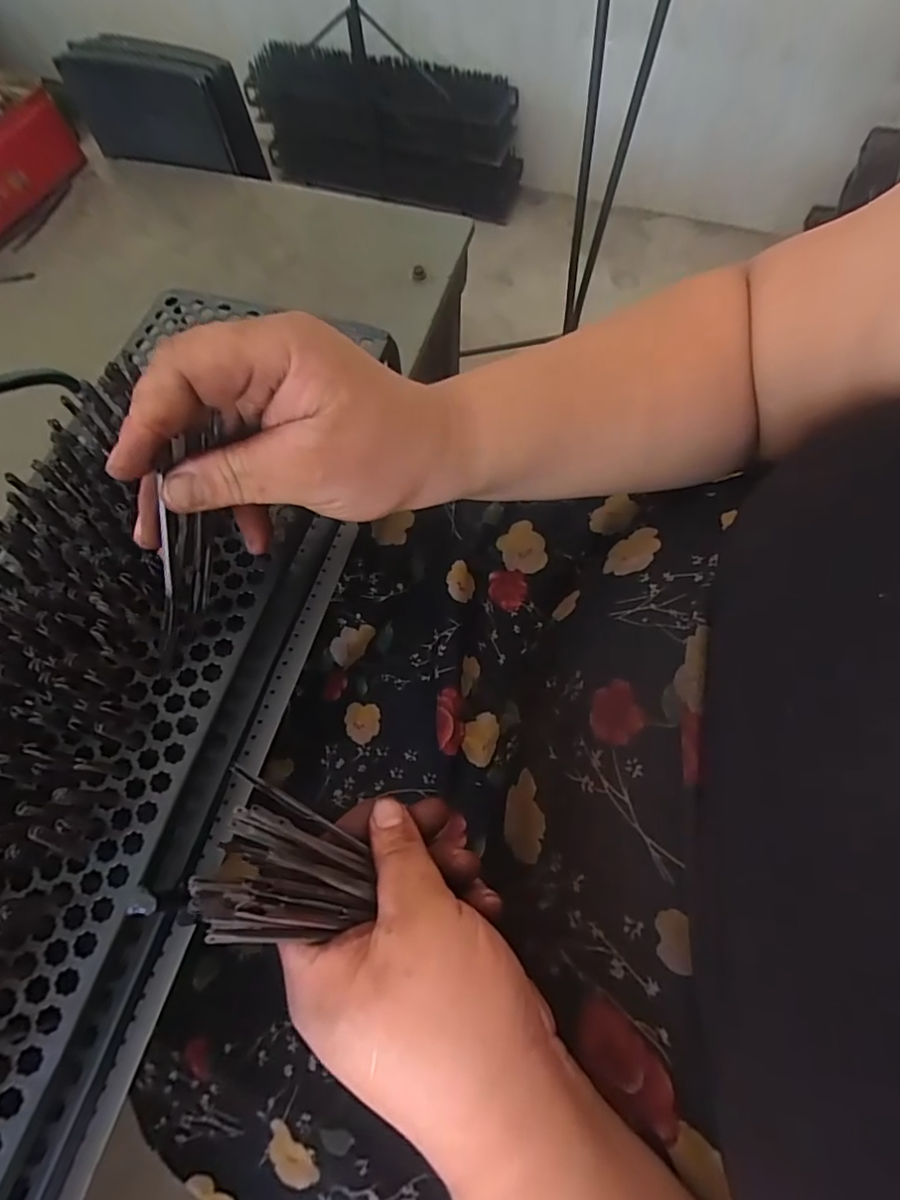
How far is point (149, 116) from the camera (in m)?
0.500
